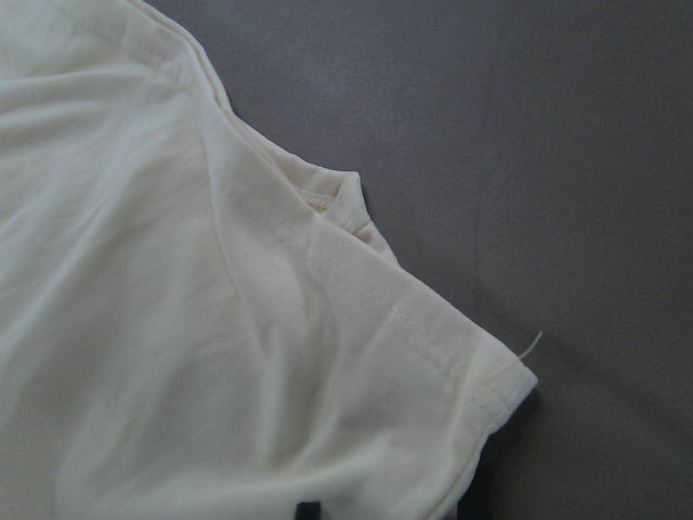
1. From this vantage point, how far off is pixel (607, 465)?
14.8 cm
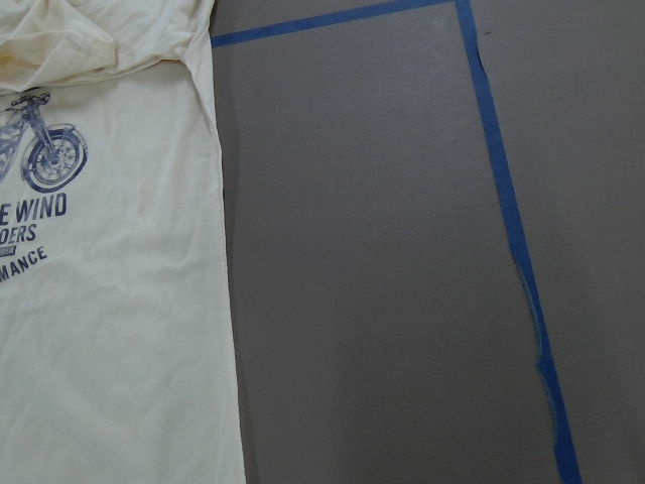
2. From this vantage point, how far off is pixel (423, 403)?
25.3 cm
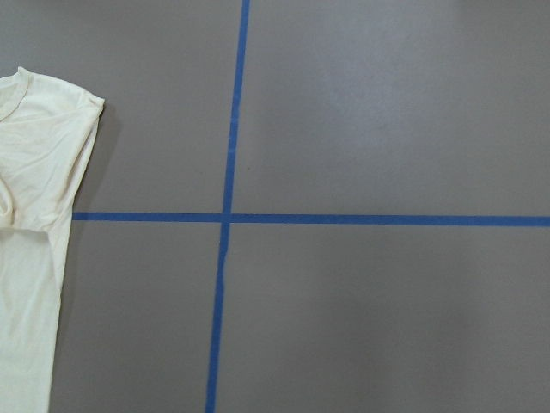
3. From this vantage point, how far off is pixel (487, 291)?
36.8 cm
